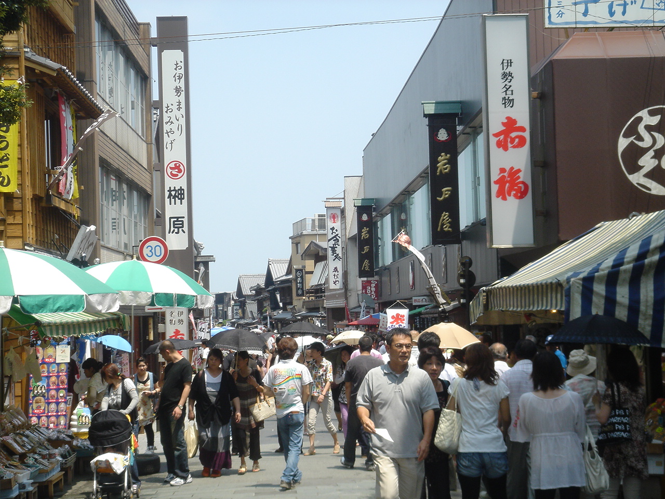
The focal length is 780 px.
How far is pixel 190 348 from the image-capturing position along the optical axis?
17.1 meters

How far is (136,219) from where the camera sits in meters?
24.5

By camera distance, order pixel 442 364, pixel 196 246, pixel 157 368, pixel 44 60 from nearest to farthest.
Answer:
pixel 442 364 → pixel 44 60 → pixel 157 368 → pixel 196 246

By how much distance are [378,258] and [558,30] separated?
75.2 ft

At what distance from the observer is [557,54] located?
15203 mm

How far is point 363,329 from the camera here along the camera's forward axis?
131ft

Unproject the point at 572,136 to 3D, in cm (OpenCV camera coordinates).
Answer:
(465, -219, 1505)

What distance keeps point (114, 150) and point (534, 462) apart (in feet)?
54.7

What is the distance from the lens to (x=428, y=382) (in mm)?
6570

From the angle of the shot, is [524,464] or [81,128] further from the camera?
[81,128]

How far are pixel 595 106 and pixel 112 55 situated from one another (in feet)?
42.9

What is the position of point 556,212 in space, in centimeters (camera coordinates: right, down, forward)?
(432, -71, 1499)

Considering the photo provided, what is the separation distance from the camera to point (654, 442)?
7383 mm

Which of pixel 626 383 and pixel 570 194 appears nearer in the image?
pixel 626 383

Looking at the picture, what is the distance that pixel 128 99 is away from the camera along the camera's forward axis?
2342cm

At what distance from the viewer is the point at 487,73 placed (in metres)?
15.0

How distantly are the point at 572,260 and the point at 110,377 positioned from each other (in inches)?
240

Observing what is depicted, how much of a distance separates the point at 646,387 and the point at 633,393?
3620 millimetres

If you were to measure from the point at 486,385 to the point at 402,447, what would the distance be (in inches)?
35.2

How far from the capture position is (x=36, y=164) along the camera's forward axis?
14.8 metres

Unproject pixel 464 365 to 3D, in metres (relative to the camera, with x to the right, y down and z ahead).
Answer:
(1.87, 1.64, 11.02)

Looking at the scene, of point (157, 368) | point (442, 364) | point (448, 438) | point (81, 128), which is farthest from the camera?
point (157, 368)

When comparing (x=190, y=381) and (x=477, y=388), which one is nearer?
(x=477, y=388)
